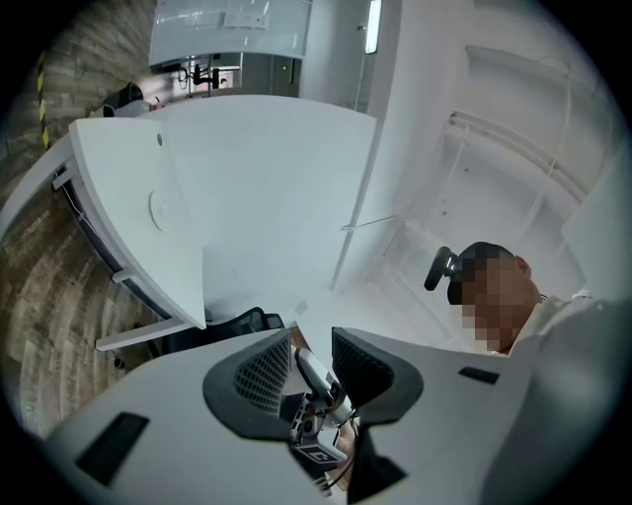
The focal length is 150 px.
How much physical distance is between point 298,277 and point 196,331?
1166 mm

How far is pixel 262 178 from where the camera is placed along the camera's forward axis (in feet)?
2.777

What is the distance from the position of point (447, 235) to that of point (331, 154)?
6.341 feet

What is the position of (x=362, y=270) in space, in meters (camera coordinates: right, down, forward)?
(0.783, 0.300, 2.394)

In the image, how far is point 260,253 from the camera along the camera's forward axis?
4.016 ft

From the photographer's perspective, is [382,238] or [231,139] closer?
[231,139]

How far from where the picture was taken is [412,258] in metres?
2.072

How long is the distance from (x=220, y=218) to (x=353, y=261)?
5.442ft

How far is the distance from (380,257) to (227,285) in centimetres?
226.4

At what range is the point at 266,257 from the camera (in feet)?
4.210

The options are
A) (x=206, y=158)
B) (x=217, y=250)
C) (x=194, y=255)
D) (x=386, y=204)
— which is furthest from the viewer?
(x=386, y=204)

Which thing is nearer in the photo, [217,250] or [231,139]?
[231,139]

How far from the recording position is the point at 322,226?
1.386 meters

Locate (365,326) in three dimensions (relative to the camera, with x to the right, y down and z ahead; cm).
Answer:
(81.0, 120.1, 219.2)

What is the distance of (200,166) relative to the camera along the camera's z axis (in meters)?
0.620

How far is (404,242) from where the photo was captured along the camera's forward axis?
6.944ft

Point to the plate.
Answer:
(156, 209)

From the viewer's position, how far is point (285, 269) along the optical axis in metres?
1.523
